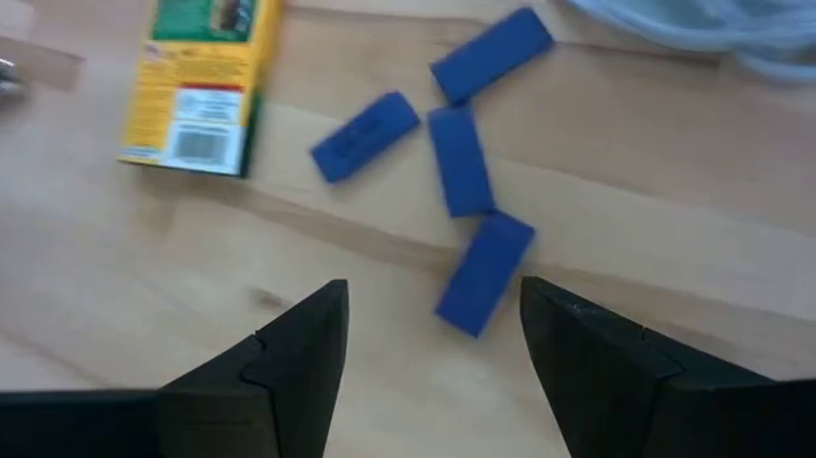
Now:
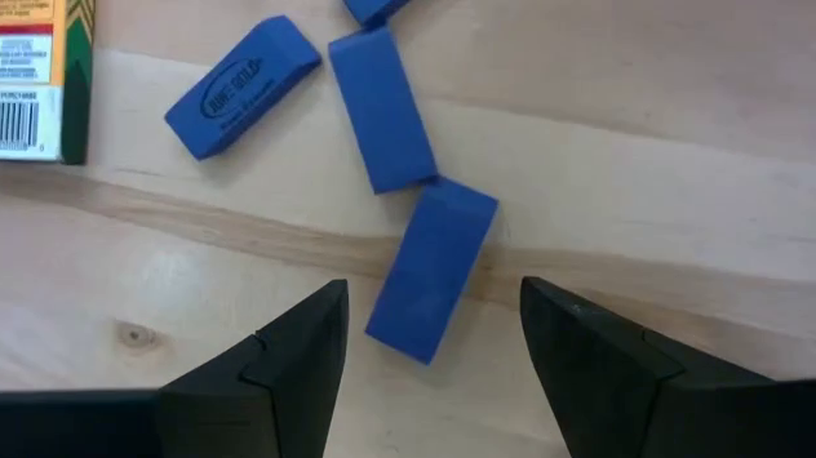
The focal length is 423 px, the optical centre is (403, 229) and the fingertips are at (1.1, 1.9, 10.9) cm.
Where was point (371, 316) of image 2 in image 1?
[440, 301]
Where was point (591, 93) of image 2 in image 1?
[609, 162]
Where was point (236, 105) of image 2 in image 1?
[360, 148]
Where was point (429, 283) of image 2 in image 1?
[480, 282]
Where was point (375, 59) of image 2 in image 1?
[457, 126]
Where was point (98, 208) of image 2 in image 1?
[255, 210]
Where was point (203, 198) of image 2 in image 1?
[328, 209]
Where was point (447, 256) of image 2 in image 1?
[496, 265]
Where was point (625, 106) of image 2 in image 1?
[633, 173]
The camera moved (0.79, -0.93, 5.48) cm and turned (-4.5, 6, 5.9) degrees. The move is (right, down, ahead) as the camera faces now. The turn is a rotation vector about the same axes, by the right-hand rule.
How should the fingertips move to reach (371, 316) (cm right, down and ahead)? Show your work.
Same point in image 1: (440, 301)
Lens distortion: small
Corrected for the turn = (440, 301) rotated by (4.5, -6, -5.9) degrees = (401, 265)
Shift in y = 265 − 316 = -51 px
Pixels from centre = 265 − 229 = 36 px
Depth = (focal length × move down − pixels from centre × move ahead) / shift = (423 × (-0.93) − 36 × 5.48) / (-51) = (-393.39 − 197.28) / (-51) = -590.67 / (-51) = 11.6 cm
Right of the camera = (x − centre x) × depth / focal length = (371 − 403) × 11.6 / 423 = -0.9 cm
Down from the camera = (y − centre y) × depth / focal length = (316 − 229) × 11.6 / 423 = 2.4 cm
From the fingertips = (right, down, depth) − fingertips = (-0.9, 2.4, 11.6) − (1.1, 1.9, 10.9) = (-2.0, 0.5, 0.7) cm
Between the fingers? yes
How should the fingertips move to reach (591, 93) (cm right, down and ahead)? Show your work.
Same point in image 1: (609, 162)
Lens distortion: small
Corrected for the turn = (609, 162) rotated by (4.5, -6, -5.9) degrees = (550, 113)
Shift in x = 550 − 591 = -41 px
Pixels from centre = 550 − 403 = 147 px
Depth = (focal length × move right − pixels from centre × move ahead) / shift = (423 × 0.79 − 147 × 5.48) / (-41) = (334.17 − 805.56) / (-41) = -471.39 / (-41) = 11.5 cm
Right of the camera = (x − centre x) × depth / focal length = (591 − 403) × 11.5 / 423 = 5.1 cm
Down from the camera = (y − centre y) × depth / focal length = (93 − 229) × 11.5 / 423 = -3.7 cm
From the fingertips = (right, down, depth) − fingertips = (5.1, -3.7, 11.5) − (1.1, 1.9, 10.9) = (4.0, -5.6, 0.6) cm
Between the fingers? no
